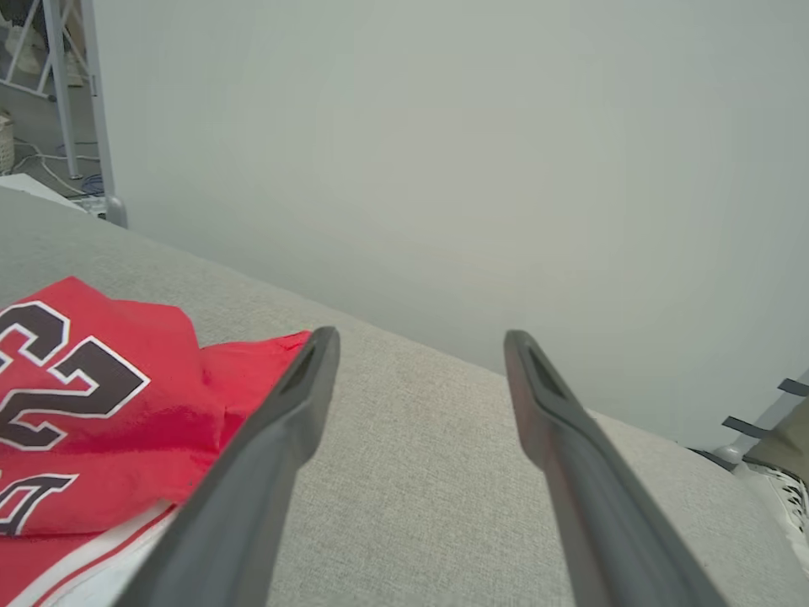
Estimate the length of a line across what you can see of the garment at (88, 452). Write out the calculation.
Actual span ≈ 16.5 cm
Edges: (88, 286), (88, 578)
Apparent span = 578 - 286 = 292 px
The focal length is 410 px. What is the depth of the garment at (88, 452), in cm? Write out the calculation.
Distance = focal length · actual span / apparent span = 410 · 16.5 / 292 = 23.2 cm
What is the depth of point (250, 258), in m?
0.75
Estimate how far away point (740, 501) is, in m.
0.39
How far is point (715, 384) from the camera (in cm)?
60.0
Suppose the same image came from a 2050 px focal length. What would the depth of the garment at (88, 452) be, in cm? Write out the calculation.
Distance = focal length · actual span / apparent span = 2050 · 16.5 / 292 = 115.8 cm
